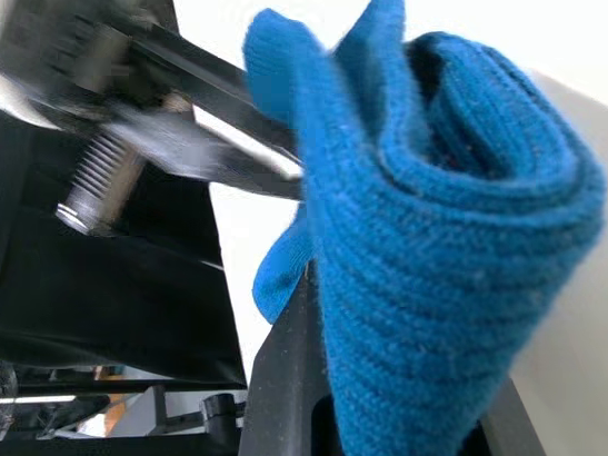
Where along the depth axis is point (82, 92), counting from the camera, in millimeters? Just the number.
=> 121
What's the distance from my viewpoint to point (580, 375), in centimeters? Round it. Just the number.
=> 8
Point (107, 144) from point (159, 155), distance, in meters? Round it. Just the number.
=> 0.03
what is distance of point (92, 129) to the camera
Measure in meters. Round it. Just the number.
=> 0.14
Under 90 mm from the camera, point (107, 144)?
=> No.
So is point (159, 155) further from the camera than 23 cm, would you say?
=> No.
